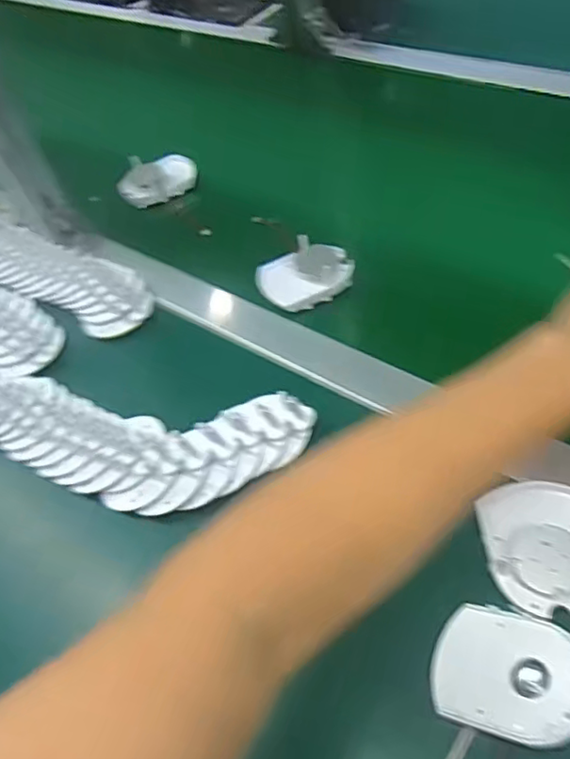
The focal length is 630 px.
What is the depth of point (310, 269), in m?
0.53
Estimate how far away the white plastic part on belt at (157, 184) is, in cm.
67.6
